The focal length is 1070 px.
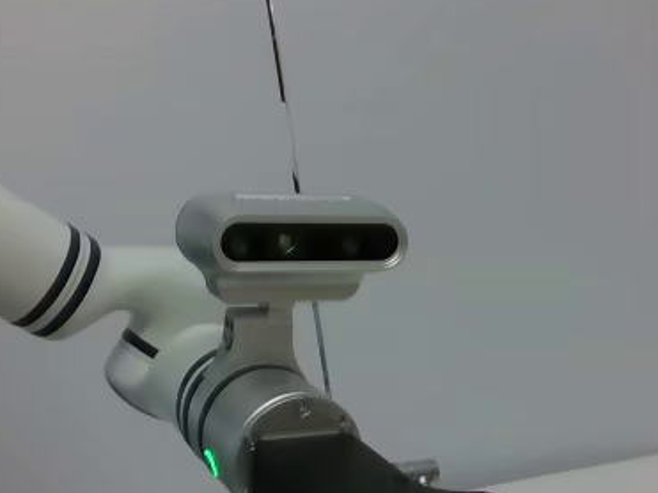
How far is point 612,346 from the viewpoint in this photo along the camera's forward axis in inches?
35.48

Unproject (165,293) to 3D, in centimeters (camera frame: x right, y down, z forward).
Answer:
(-8.9, 2.6, 58.7)

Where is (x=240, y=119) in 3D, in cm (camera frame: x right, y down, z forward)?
(-7.1, -10.1, 86.2)

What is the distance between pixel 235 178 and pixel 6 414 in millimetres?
254

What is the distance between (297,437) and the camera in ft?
1.549

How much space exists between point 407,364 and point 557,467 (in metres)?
0.157

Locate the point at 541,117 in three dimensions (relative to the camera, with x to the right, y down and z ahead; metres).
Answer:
(0.176, -0.106, 0.889)

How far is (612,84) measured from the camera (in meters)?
0.895

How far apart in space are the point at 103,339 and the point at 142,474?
111 millimetres

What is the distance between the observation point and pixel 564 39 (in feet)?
2.919

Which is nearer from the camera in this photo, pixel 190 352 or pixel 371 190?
pixel 190 352

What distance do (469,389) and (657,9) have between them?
0.351 meters

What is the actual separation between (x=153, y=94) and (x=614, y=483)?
0.471 meters

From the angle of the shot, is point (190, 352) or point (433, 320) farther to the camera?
point (433, 320)

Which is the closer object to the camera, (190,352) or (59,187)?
(190,352)

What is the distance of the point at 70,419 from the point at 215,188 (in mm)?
213

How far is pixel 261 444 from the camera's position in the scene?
0.466 metres

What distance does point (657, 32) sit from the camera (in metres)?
0.898

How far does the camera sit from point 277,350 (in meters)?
0.524

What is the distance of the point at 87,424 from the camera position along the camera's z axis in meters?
0.841

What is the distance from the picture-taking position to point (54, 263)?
547 mm
